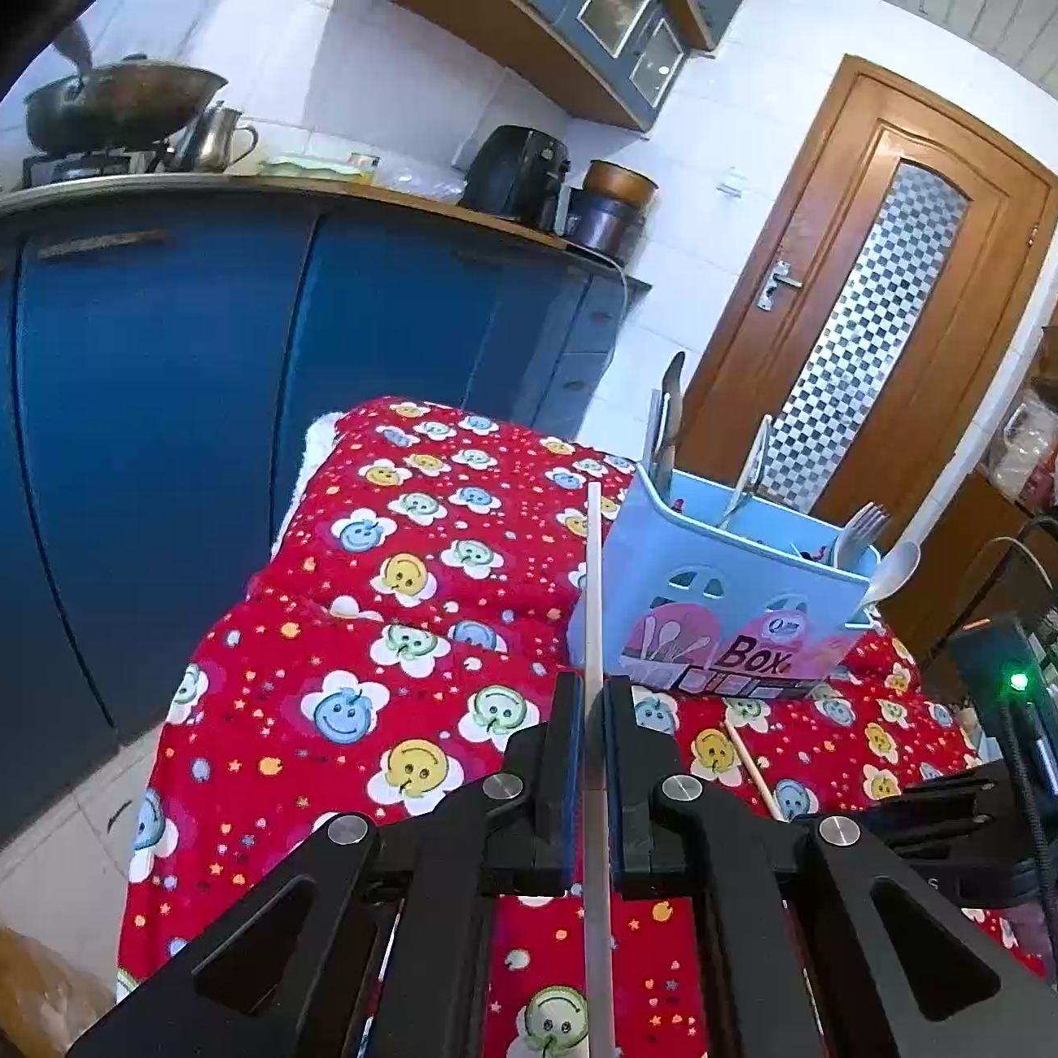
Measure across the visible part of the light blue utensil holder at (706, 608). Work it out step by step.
Physical size: about 12.5 cm
Edge pixels: (701, 693), (765, 501)
Size in the image = sqrt((765 - 701)^2 + (693 - 501)^2) = 202 px
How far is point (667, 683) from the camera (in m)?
0.292
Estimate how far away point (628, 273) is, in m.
1.478
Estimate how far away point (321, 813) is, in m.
0.153
